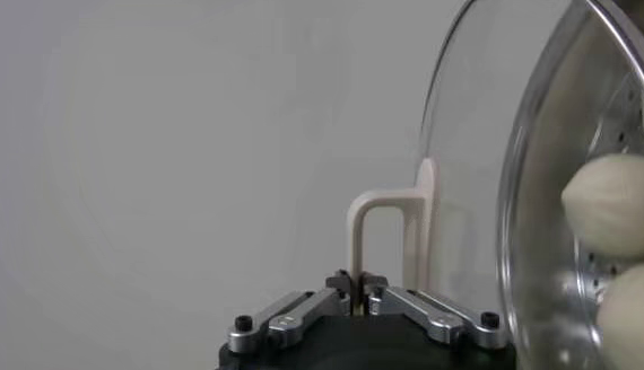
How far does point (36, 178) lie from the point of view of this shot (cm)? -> 60.0 cm.
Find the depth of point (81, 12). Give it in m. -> 0.566 m.
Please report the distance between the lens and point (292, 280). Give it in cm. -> 56.1 cm.
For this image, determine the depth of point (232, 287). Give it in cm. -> 57.0 cm.
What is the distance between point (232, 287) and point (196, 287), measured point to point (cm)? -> 6.0 cm.
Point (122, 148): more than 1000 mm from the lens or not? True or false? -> False.
